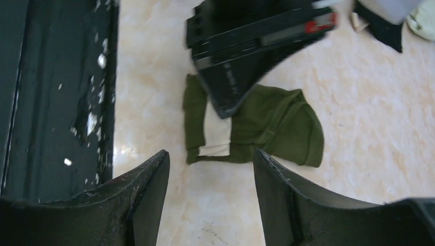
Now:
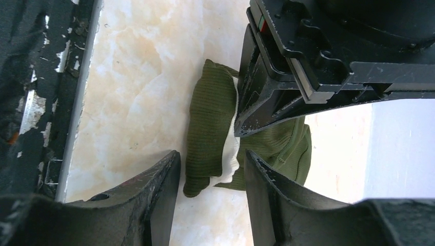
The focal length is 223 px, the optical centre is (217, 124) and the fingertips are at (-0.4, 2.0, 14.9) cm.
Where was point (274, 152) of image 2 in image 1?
[260, 127]
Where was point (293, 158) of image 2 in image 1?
[298, 129]
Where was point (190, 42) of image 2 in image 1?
[175, 67]
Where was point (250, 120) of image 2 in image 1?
[221, 101]
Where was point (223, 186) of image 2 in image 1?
[225, 160]
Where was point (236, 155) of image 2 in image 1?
[228, 133]
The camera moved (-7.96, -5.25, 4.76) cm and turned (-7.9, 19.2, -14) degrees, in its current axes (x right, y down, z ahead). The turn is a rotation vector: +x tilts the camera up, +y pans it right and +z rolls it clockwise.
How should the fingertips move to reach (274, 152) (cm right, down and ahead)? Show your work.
In image 1: (260, 127)
Lens distortion: small
With the camera's turn undone = (260, 127) rotated by (7.9, -19.2, 14) degrees = (187, 97)
Parallax in x = 187 − 274 = -87 px
Pixels from centre = 187 − 217 = -30 px
Depth = (focal length × move right − pixels from centre × move ahead) ÷ parallax = (223 × (-7.96) − (-30) × 4.76) ÷ (-87) = (-1775.08 − (-142.8)) ÷ (-87) = -1632.28 ÷ (-87) = 18.8 cm
Right of the camera = (x − centre x) × depth ÷ focal length = (274 − 217) × 18.8 ÷ 223 = 4.8 cm
Down from the camera = (y − centre y) × depth ÷ focal length = (152 − 124) × 18.8 ÷ 223 = 2.4 cm
Offset = (right, down, depth) − fingertips = (4.8, 2.4, 18.8) − (-0.4, 2.0, 14.9) = (5.2, 0.4, 3.9) cm
Would closing now pinch that exact spot? no
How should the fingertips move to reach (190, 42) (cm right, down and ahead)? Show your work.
In image 1: (175, 67)
Lens distortion: small
With the camera's turn undone = (175, 67) rotated by (7.9, -19.2, 14) degrees = (108, 3)
Parallax in x = 108 − 190 = -82 px
Pixels from centre = 108 − 217 = -109 px
Depth = (focal length × move right − pixels from centre × move ahead) ÷ parallax = (223 × (-7.96) − (-109) × 4.76) ÷ (-82) = (-1775.08 − (-518.84)) ÷ (-82) = -1256.24 ÷ (-82) = 15.3 cm
Right of the camera = (x − centre x) × depth ÷ focal length = (190 − 217) × 15.3 ÷ 223 = -1.9 cm
Down from the camera = (y − centre y) × depth ÷ focal length = (42 − 124) × 15.3 ÷ 223 = -5.6 cm
Offset = (right, down, depth) − fingertips = (-1.9, -5.6, 15.3) − (-0.4, 2.0, 14.9) = (-1.5, -7.6, 0.4) cm
Would closing now pinch that exact spot? no
